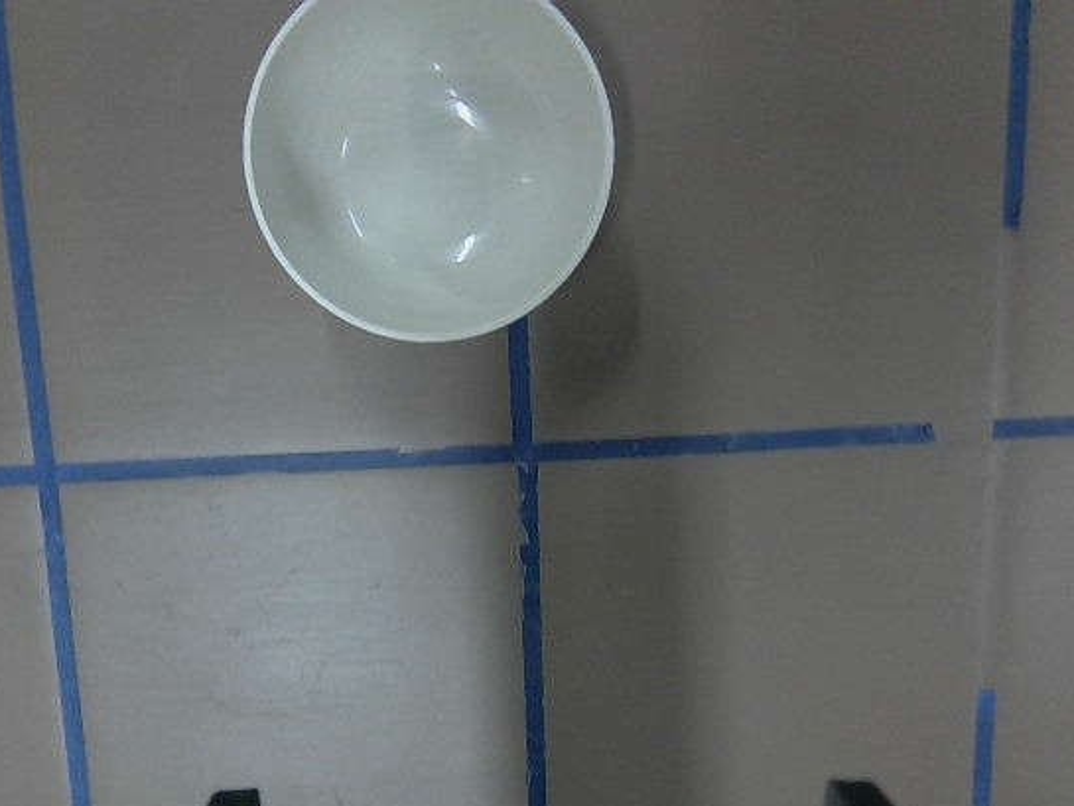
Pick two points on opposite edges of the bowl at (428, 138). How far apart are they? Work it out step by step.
Physical size ≈ 15.1 cm
Edges: (245, 170), (611, 170)
Size in pixels = 611 − 245 = 366 px
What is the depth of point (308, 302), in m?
0.445
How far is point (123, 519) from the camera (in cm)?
45.8
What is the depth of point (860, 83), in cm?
43.1
